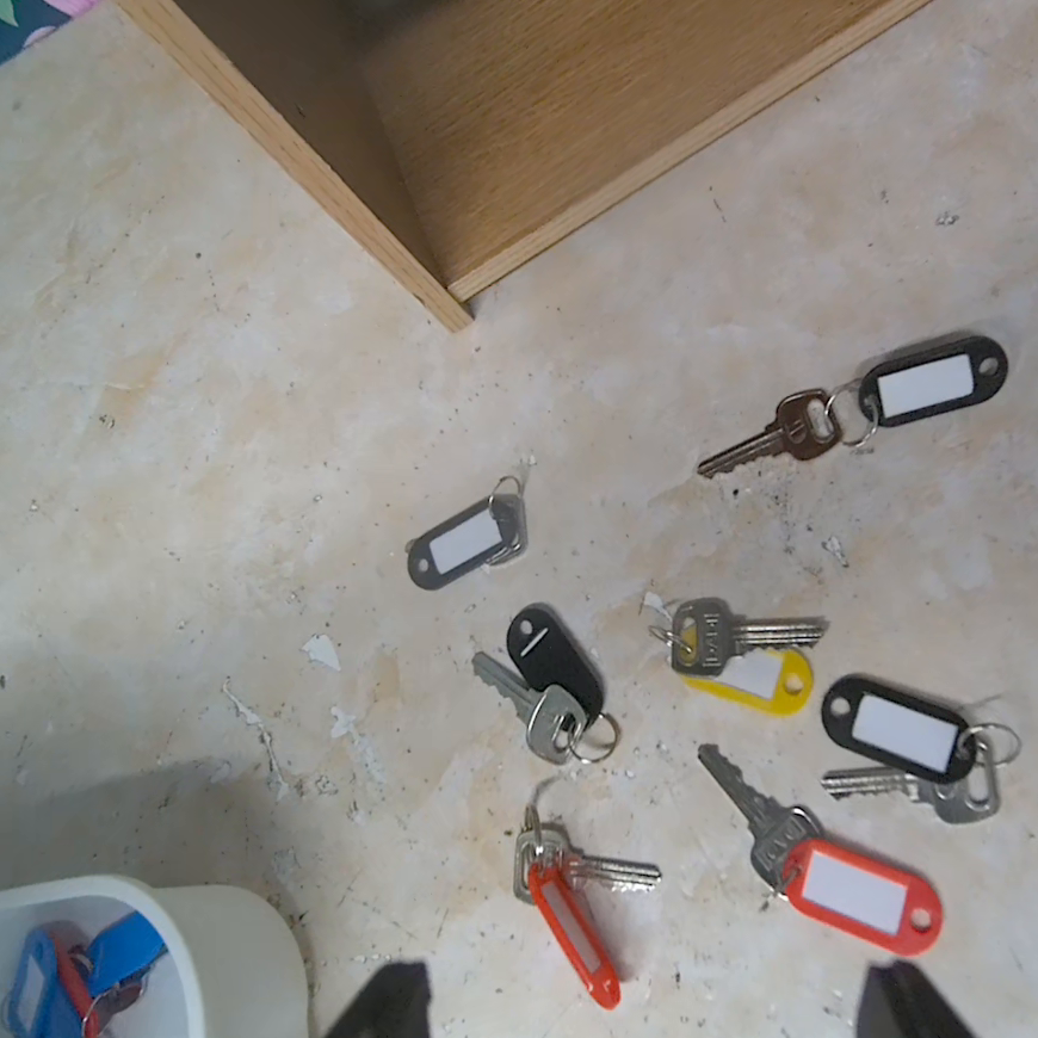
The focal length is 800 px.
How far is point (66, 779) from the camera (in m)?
0.36
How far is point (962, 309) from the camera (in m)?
0.28
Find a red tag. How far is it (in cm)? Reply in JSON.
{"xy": [842, 888], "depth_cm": 25.2}
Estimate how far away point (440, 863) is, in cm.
29.7
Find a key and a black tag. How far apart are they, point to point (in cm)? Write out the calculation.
Key: pixel (803, 431), depth ≈ 29.1 cm
Black tag: pixel (541, 644), depth ≈ 30.1 cm
Gap across the image ≈ 12.1 cm
Depth gap = 30.1 - 29.1 = 1.0 cm
Straight-line distance = √(gap across the image² + depth gap²) = √(12.1² + 1.0²) = 12.1 cm
